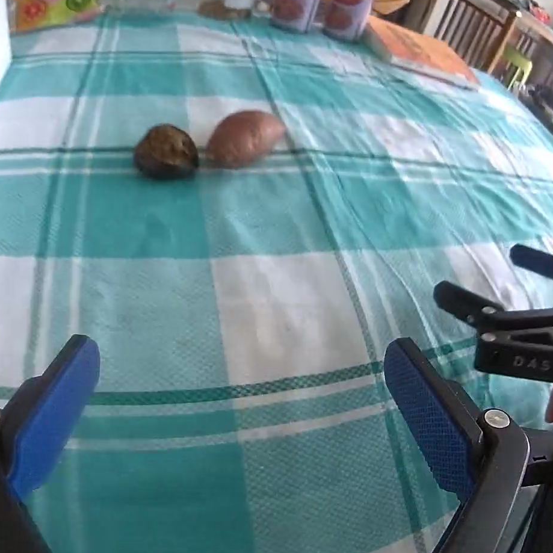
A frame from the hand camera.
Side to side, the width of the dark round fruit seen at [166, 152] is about 4.4 centimetres.
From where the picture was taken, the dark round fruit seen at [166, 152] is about 23.1 centimetres away.
